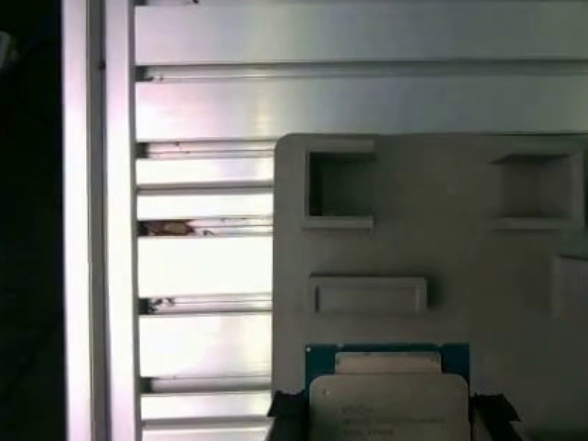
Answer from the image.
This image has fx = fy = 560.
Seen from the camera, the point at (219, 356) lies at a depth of 291 millimeters.
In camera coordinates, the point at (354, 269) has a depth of 279 millimeters.
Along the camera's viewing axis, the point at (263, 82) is 288 millimeters out.
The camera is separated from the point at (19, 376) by 1142 millimeters.
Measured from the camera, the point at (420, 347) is 151 millimeters away.
